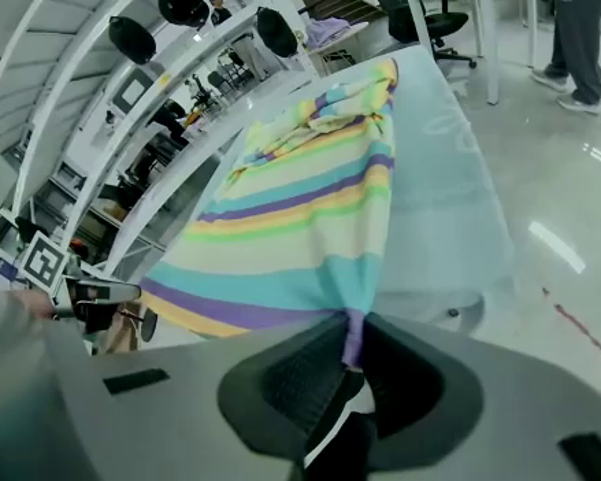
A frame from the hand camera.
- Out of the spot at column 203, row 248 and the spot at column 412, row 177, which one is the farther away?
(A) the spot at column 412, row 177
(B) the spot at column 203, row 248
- (B) the spot at column 203, row 248
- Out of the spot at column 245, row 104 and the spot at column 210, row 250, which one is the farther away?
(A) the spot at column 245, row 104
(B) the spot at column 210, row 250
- (A) the spot at column 245, row 104
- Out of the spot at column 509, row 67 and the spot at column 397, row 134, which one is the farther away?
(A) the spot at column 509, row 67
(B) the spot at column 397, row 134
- (A) the spot at column 509, row 67
